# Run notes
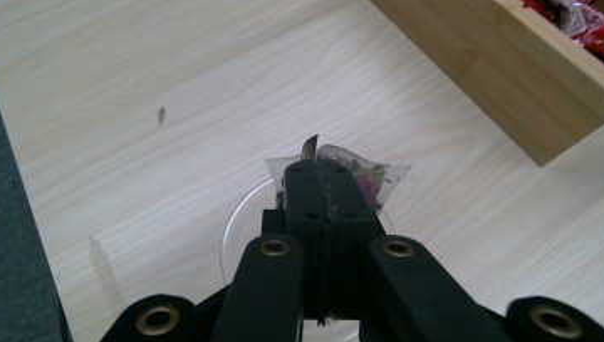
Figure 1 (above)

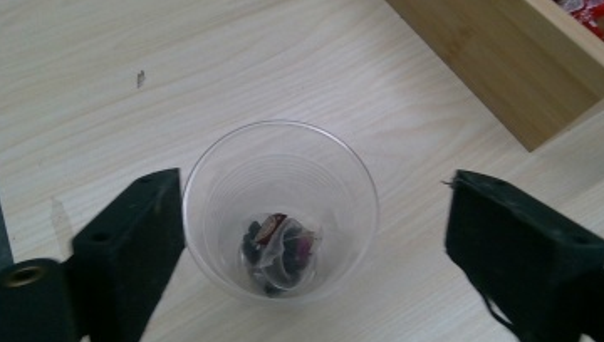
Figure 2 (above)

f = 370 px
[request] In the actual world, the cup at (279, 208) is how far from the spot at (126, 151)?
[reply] They're about 11.1 cm apart.
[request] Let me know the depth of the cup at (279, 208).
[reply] Depth: 22.9 cm.
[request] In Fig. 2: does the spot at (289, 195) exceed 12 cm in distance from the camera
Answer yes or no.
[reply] yes
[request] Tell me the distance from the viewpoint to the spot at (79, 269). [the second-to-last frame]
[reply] Close to 23.2 cm.
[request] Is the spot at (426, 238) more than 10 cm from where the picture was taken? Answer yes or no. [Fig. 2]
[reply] yes
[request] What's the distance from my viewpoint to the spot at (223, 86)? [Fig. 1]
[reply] Estimated at 29.3 cm.
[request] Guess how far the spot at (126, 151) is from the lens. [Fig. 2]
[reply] 24.0 cm from the camera.
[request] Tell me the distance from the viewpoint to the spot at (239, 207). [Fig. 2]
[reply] Approximately 22.8 cm.
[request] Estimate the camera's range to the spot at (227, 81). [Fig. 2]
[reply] Around 26.9 cm.
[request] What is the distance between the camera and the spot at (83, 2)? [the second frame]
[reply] Approximately 29.8 cm.
